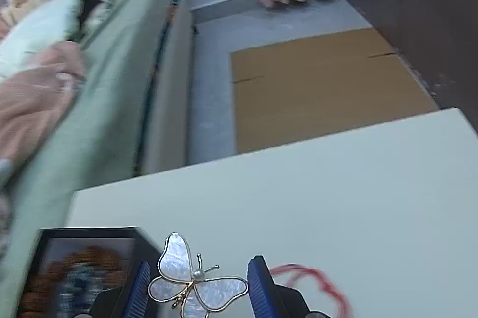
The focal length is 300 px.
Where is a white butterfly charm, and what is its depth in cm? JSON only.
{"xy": [182, 285], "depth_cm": 12.8}
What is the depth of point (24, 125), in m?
0.47
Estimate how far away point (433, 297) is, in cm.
15.3
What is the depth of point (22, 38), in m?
0.71
